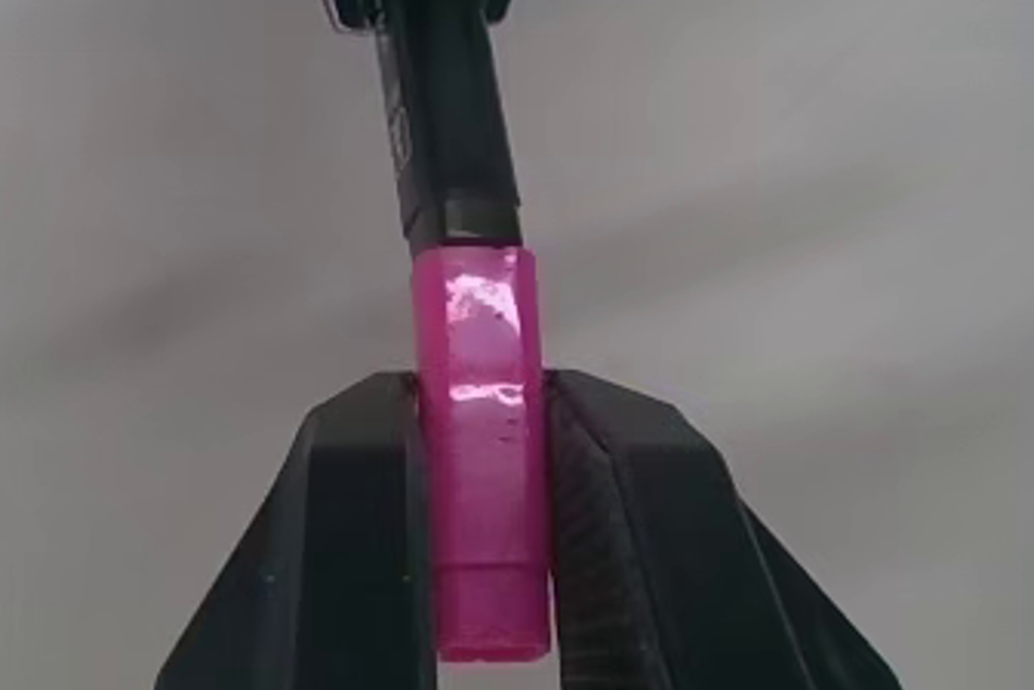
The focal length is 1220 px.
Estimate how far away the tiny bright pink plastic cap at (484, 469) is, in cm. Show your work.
True span ≈ 3.2 cm
Endpoints: (472, 246), (495, 661)
Span in the image = √((495 - 472)² + (661 - 246)²) = 416 px
Depth = focal length × true span / span in the image = 1220 × 3.2 / 416 = 9.4 cm
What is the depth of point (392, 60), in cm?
10.2
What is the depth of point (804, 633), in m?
0.068
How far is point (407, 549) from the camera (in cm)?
7.0
